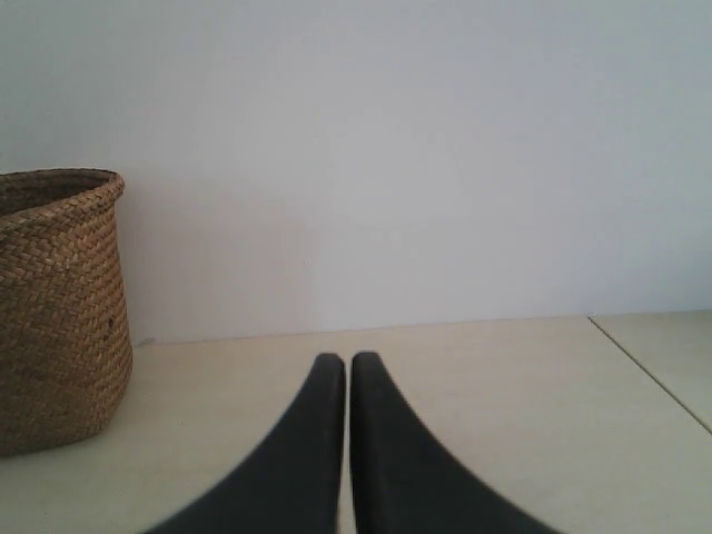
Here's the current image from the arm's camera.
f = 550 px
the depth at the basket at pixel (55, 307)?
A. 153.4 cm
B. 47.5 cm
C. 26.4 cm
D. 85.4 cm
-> B
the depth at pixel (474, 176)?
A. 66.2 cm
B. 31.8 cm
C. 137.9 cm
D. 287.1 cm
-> A
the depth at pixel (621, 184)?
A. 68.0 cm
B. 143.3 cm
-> A
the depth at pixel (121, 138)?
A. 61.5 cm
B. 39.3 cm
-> A
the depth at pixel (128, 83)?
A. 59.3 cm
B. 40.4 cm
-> A
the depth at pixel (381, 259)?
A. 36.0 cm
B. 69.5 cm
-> B
